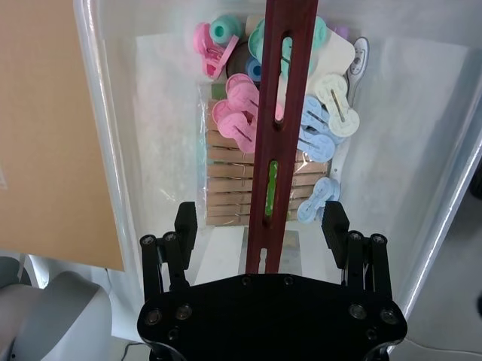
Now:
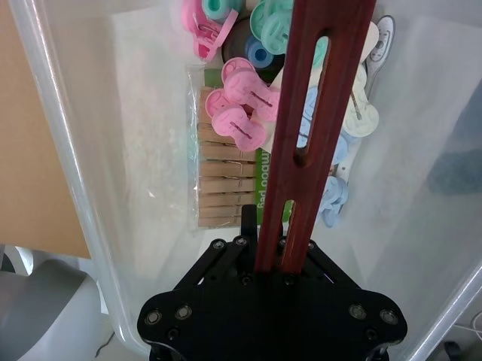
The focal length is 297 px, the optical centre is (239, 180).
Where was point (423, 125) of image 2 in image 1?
[402, 129]
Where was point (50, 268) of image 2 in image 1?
[65, 279]
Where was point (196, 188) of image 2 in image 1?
[204, 188]
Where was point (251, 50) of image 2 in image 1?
[249, 67]
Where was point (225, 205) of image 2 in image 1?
[230, 204]
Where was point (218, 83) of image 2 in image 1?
[222, 95]
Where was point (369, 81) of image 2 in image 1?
[351, 91]
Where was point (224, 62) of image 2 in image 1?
[227, 78]
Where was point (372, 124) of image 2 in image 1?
[354, 125]
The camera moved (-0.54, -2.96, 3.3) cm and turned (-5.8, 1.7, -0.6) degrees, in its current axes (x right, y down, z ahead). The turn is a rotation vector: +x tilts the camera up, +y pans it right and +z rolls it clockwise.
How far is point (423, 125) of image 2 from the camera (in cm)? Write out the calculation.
Match in image 1: (402, 129)
Lens distortion: small
Without the rotation = (402, 129) rotated by (5.8, -1.7, 0.6) degrees = (395, 100)
Shift in x = 395 - 423 = -28 px
Pixels from centre = 395 - 239 = 156 px
Depth = (focal length · move right - pixels from centre · move ahead) / shift = (297 · (-0.54) - 156 · 3.3) / (-28) = (-160.38 - 514.8) / (-28) = -675.18 / (-28) = 24.1 cm
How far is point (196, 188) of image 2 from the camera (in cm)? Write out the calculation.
Match in image 1: (204, 188)
Lens distortion: small
Without the rotation = (204, 188) rotated by (5.8, -1.7, 0.6) degrees = (195, 157)
Shift in y = 157 - 188 = -31 px
Pixels from centre = 157 - 180 = -23 px
Depth = (focal length · move down - pixels from centre · move ahead) / shift = (297 · (-2.96) - (-23) · 3.3) / (-31) = (-879.12 - (-75.9)) / (-31) = -803.22 / (-31) = 25.9 cm
